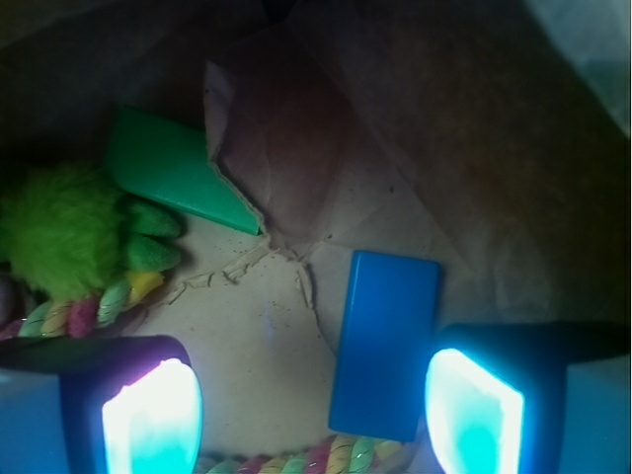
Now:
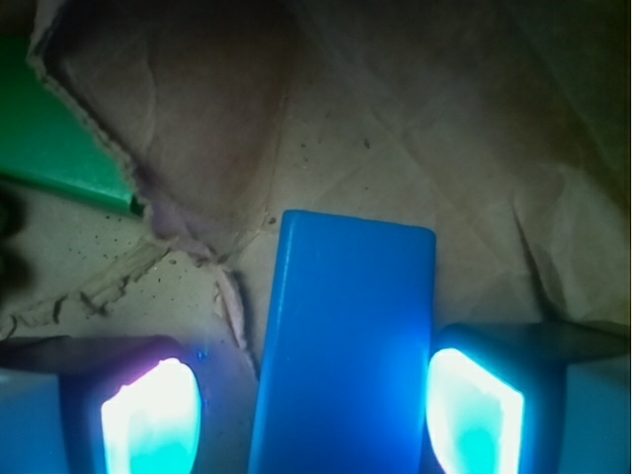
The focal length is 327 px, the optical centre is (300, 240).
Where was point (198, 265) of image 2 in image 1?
[287, 260]
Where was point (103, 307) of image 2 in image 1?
[234, 279]
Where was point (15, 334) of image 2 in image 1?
[184, 292]
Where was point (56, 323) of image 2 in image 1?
[209, 287]
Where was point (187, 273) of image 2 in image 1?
[280, 263]
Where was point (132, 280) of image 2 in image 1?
[250, 266]
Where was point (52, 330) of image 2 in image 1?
[206, 290]
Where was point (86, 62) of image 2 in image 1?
[235, 159]
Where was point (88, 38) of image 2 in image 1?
[235, 144]
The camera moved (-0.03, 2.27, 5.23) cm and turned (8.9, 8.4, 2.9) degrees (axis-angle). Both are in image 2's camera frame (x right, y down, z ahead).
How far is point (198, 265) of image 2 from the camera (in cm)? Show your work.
Match in image 1: (287, 260)
Lens distortion: small
Corrected for the turn = (287, 260) rotated by (-8.9, -8.4, -2.9) degrees = (240, 315)
Shift in y = 315 - 265 = 50 px
Pixels from centre = 315 - 240 = 75 px
Depth = (focal length · move down - pixels from centre · move ahead) / shift = (327 · 2.27 - 75 · 5.23) / 50 = (742.29 - 392.25) / 50 = 350.04 / 50 = 7.0 cm
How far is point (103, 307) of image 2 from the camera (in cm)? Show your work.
Match in image 1: (234, 279)
Lens distortion: too large to triangulate
Depth ≈ 7.0 cm
